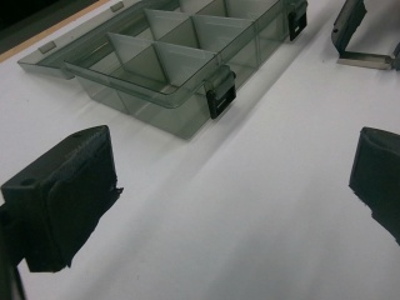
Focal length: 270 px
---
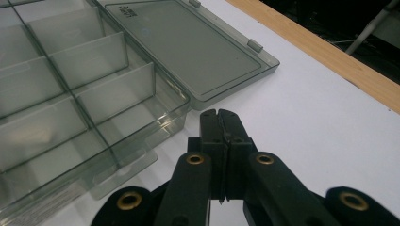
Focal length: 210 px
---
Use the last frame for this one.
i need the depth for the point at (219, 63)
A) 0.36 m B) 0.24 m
B
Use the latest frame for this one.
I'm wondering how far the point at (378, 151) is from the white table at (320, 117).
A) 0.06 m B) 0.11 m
A
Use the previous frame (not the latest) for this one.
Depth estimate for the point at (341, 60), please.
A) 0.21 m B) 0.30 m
A
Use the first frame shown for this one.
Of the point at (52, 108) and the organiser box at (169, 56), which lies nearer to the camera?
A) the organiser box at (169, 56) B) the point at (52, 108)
A
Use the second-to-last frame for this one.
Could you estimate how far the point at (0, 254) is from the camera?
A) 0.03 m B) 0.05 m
B
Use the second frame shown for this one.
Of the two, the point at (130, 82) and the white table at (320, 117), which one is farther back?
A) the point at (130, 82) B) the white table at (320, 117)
B
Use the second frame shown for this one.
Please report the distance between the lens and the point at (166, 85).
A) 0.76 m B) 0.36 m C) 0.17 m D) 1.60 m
C
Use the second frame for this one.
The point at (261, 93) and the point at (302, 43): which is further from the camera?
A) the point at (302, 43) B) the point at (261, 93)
A
